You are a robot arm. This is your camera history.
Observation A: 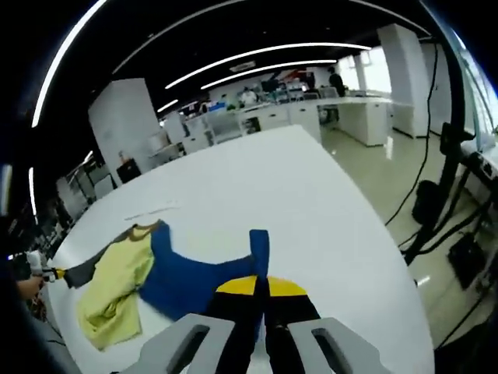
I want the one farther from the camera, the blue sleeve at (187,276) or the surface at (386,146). surface at (386,146)
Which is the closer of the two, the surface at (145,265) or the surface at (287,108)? surface at (145,265)
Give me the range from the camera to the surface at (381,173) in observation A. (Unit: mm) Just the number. 1560
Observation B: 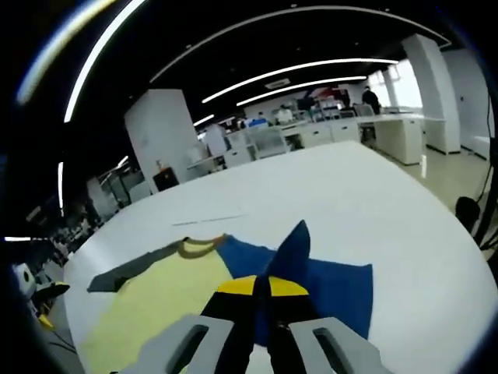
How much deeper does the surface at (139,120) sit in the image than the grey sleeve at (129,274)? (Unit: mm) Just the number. 2072
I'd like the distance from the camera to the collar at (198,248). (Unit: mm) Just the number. 334
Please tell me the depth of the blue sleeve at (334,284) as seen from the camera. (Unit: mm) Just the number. 166
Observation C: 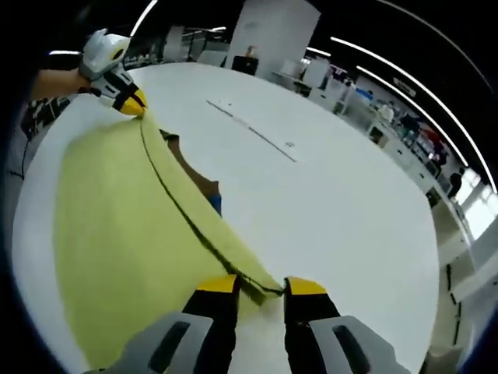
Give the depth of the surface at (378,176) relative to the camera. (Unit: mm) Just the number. 347
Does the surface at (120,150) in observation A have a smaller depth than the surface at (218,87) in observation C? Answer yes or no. No
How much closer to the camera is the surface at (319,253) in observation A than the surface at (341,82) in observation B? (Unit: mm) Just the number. 3756
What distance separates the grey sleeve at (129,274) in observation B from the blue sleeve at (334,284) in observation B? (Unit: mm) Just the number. 473
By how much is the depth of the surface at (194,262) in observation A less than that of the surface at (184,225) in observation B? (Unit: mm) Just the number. 227
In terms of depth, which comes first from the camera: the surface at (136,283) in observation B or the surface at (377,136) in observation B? surface at (136,283) in observation B
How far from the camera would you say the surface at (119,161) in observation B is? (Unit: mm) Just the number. 3474
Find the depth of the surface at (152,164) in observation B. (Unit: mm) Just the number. 2705
